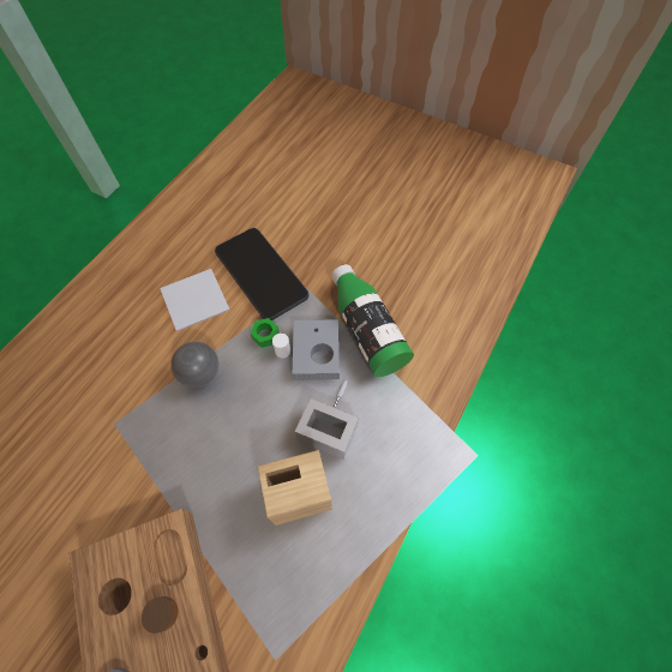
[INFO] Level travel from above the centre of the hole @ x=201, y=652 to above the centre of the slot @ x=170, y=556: 9.0 centimeters
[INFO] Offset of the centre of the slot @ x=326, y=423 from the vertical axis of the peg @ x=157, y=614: 24.1 centimeters
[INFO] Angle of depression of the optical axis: 62 deg
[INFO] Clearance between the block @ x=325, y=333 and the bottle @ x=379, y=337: 0.7 centimeters
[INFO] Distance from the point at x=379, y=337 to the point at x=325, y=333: 7.8 centimeters
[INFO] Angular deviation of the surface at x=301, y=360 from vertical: 90 deg
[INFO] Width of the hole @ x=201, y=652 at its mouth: 1.2 centimeters
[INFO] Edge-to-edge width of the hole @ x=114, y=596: 3.1 centimeters
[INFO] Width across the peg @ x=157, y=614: 2.9 centimeters
